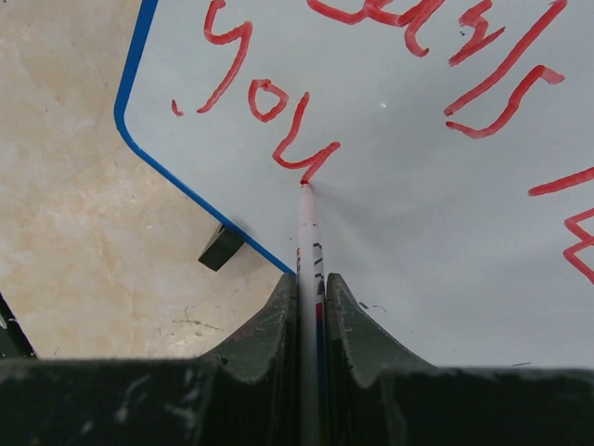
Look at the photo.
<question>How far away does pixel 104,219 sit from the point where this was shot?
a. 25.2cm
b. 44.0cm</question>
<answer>a.</answer>
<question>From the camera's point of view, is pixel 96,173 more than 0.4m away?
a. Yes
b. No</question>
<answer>b.</answer>
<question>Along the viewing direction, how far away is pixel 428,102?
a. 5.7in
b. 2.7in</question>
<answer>a.</answer>
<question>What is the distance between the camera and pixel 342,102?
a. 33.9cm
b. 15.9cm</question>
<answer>b.</answer>
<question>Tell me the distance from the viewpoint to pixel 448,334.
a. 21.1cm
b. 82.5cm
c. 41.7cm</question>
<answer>a.</answer>
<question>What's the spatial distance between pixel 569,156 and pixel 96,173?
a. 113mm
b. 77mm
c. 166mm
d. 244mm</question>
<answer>d.</answer>
